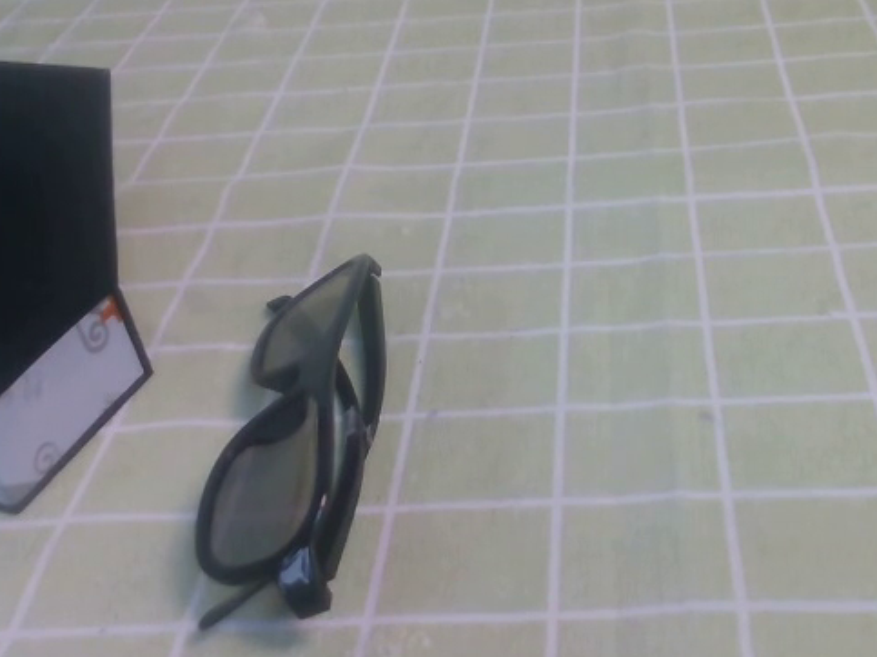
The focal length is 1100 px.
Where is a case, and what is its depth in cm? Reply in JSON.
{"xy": [51, 289], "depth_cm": 34.8}
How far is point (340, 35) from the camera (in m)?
0.624
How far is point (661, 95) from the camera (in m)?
0.534
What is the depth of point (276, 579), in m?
0.295
